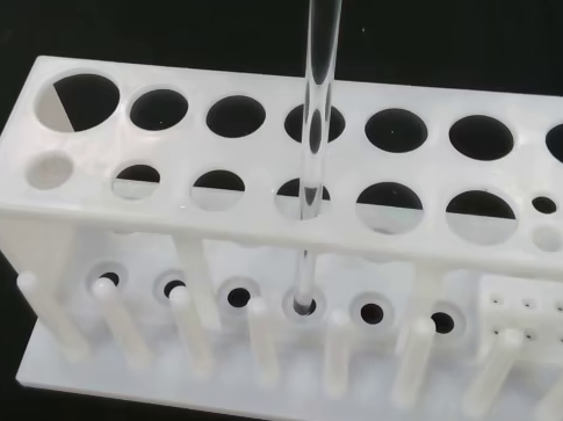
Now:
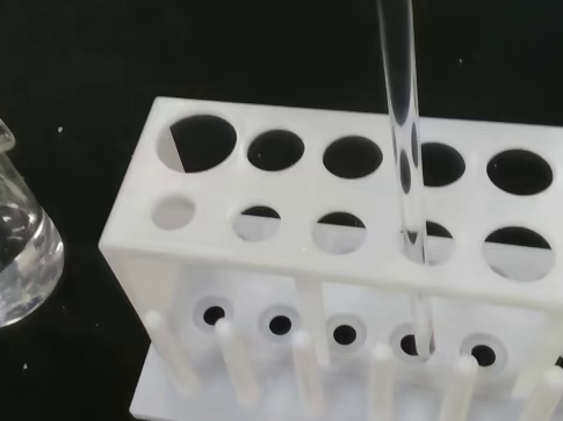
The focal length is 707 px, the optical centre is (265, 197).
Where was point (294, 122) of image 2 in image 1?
[179, 82]
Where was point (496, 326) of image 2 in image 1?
[384, 285]
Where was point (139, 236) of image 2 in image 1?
[12, 195]
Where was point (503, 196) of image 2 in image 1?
[379, 153]
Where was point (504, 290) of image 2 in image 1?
[374, 243]
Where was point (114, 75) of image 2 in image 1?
[11, 40]
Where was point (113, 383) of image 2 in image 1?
[0, 352]
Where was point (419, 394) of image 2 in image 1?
[308, 353]
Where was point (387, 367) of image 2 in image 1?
[265, 322]
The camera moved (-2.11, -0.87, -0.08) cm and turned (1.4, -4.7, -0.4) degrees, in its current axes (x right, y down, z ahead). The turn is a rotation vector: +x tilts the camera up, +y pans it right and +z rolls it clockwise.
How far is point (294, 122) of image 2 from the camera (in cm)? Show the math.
In image 1: (179, 82)
Lens distortion: small
With the camera's turn undone = (179, 82) rotated by (-1.4, 4.7, 0.4) degrees = (238, 100)
Shift in x = 238 − 294 = -56 px
Pixels from centre = 238 − 265 = -27 px
Depth = (focal length × move right − pixels from centre × move ahead) / shift = (707 × (-2.11) − (-27) × (-0.08)) / (-56) = (-1491.77 − 2.16) / (-56) = -1493.93 / (-56) = 26.7 cm
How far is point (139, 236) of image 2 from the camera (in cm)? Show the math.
In image 1: (12, 195)
Lens distortion: small
With the camera's turn undone = (12, 195) rotated by (-1.4, 4.7, 0.4) degrees = (76, 211)
Shift in x = 76 − 139 = -63 px
Pixels from centre = 76 − 265 = -189 px
Depth = (focal length × move right − pixels from centre × move ahead) / shift = (707 × (-2.11) − (-189) × (-0.08)) / (-63) = (-1491.77 − 15.12) / (-63) = -1506.89 / (-63) = 23.9 cm
